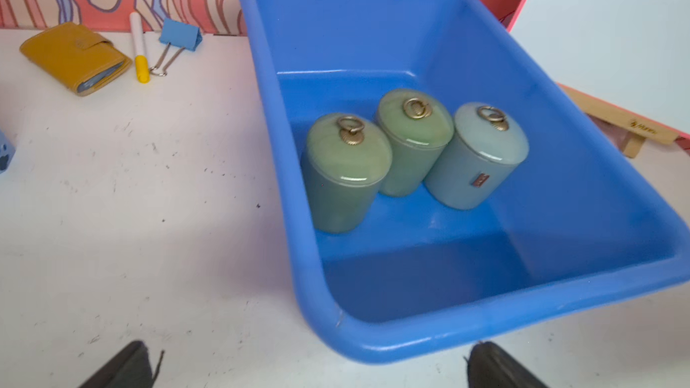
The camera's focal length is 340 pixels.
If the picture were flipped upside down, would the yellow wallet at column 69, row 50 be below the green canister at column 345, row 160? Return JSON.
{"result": "yes"}
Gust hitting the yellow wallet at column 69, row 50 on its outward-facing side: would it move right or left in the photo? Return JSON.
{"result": "right"}
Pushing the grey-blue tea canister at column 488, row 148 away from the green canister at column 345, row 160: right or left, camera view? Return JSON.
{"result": "right"}
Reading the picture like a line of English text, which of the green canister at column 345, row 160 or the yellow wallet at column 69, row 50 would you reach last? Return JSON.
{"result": "the green canister"}
